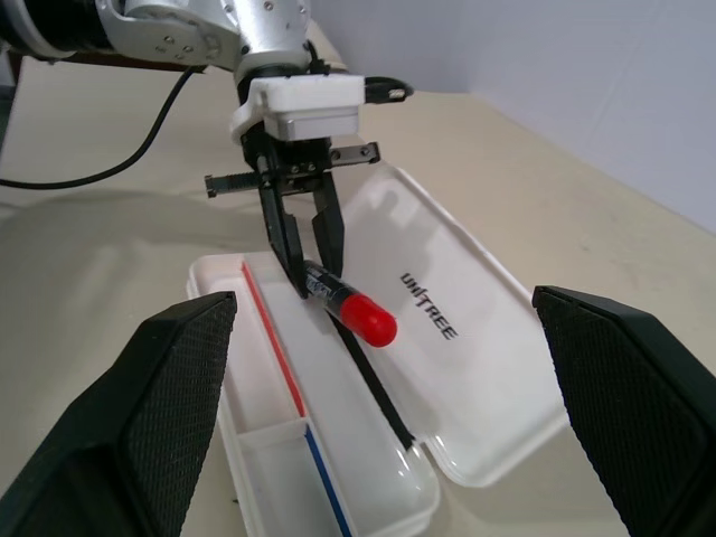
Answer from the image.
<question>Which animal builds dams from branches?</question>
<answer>The beaver</answer>
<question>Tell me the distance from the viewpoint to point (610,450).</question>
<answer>7.3 cm</answer>
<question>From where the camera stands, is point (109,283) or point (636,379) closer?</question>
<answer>point (636,379)</answer>
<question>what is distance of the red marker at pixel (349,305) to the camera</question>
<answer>22.1 cm</answer>
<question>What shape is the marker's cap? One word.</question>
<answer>Cylindrical</answer>
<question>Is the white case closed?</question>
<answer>No, the case is open.</answer>
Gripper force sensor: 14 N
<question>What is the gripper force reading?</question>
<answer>The gripper force reading is 14 N.</answer>
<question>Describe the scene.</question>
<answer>A robot arm with a black gripper holds a red-capped marker over an open white case on a pale surface. The case has compartments edged with red, blue and black strips. Two dark gripper fingers reach in from the sides of the view.</answer>
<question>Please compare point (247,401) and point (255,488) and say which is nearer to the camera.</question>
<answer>point (255,488)</answer>
